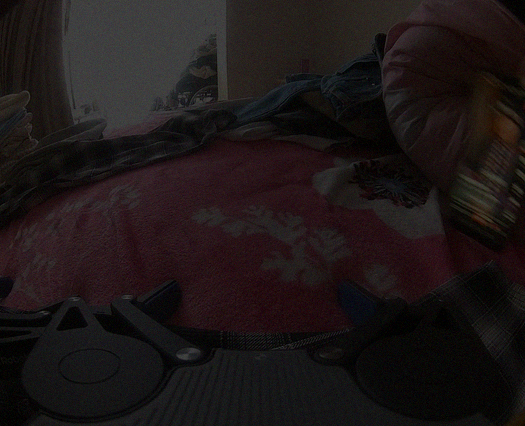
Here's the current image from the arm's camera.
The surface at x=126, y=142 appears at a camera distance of 38.4 centimeters.
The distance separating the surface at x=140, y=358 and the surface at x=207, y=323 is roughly 7.2 centimeters.
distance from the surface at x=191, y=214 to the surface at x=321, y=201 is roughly 11.6 centimeters
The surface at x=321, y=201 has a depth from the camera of 21.8 centimeters.
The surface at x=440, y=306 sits 6.5 centimeters from the camera.
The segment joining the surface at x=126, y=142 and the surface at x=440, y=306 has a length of 47.5 centimeters.
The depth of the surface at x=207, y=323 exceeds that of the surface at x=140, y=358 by 6.9 centimeters.
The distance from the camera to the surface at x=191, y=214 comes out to 20.1 centimeters.
